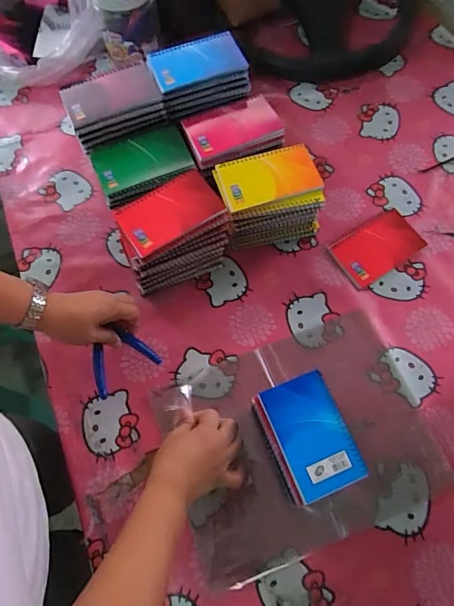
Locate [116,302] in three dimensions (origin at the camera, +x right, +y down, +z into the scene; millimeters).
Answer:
(-139, -1, 520)

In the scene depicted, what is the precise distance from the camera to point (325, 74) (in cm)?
74.3

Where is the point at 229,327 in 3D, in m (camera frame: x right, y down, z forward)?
(0.003, 0.036, 0.595)

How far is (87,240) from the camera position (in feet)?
2.168

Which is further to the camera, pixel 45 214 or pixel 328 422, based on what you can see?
pixel 45 214

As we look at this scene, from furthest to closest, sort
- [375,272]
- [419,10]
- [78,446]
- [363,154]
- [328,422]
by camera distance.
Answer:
[419,10] > [363,154] > [375,272] > [78,446] > [328,422]

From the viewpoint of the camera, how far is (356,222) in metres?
0.644

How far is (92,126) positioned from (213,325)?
33.0cm

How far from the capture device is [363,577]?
0.478 m

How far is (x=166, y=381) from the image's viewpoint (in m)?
0.570

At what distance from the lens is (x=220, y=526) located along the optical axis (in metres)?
0.498

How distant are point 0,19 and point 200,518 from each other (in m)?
0.942

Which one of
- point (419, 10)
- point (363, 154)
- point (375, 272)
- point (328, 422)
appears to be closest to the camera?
point (328, 422)

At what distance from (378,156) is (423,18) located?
35.5cm

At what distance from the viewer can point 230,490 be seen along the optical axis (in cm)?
51.4

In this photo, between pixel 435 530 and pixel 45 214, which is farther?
pixel 45 214

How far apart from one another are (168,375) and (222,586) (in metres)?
0.257

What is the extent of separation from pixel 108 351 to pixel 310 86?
1.932ft

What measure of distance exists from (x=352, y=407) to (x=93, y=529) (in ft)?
1.181

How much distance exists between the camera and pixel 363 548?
0.487 meters

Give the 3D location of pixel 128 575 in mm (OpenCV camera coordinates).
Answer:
(-87, 239, 361)

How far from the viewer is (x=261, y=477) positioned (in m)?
0.518

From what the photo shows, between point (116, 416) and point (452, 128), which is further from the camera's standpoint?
point (452, 128)
